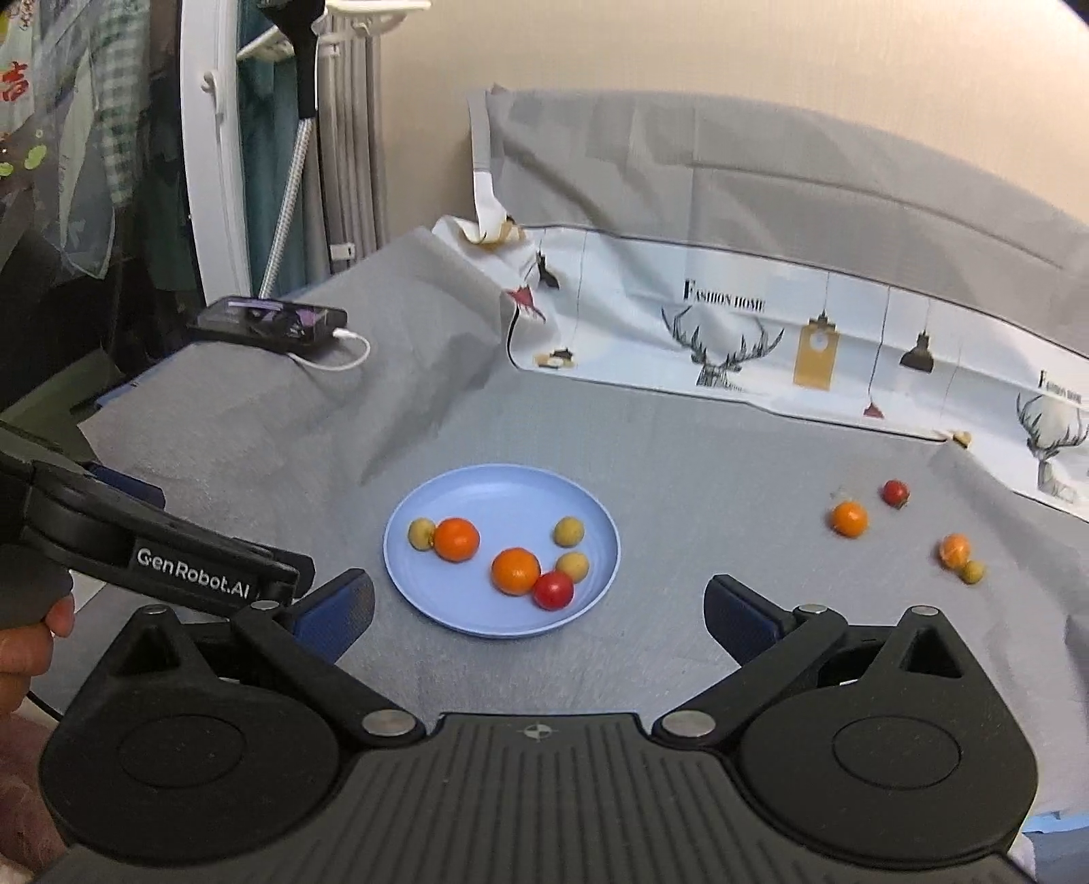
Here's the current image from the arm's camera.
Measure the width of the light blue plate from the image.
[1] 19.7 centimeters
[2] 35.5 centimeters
[1]

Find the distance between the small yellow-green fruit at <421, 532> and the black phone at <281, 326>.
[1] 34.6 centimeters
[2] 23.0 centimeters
[2]

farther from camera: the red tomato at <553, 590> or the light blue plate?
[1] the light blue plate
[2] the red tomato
[1]

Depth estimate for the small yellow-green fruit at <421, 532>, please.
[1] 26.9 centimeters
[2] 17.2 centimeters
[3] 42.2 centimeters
[3]

